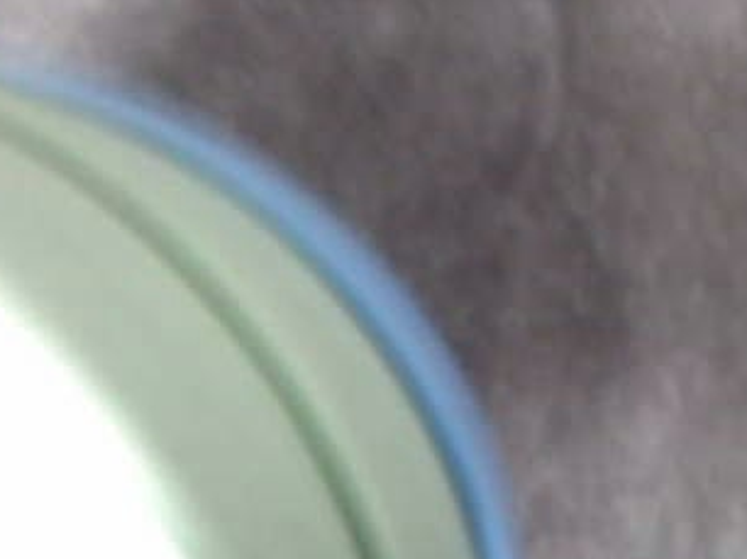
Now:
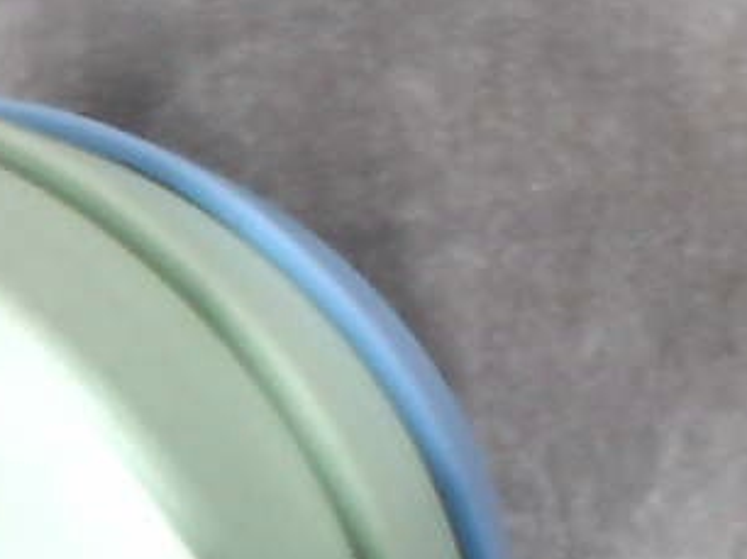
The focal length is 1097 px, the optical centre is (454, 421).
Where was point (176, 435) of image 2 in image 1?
moved
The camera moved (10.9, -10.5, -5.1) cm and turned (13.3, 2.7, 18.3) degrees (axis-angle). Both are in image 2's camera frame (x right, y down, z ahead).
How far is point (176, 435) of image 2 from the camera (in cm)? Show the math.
Match in image 1: it moved, so can't triangulate
Depth by eye ≈ 7.8 cm
